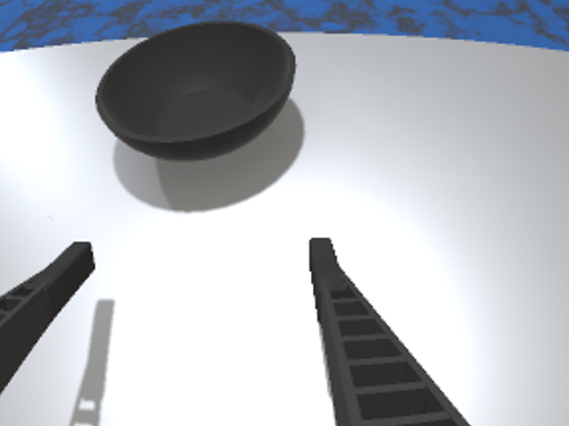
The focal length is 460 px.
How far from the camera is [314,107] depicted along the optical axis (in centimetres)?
23.9

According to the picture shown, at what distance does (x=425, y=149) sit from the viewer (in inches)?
8.48

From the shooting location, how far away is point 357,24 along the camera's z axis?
292 millimetres

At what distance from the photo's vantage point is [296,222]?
19.5cm

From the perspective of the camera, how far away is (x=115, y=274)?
0.605 ft

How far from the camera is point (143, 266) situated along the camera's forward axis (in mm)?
186

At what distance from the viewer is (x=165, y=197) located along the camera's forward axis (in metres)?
0.209
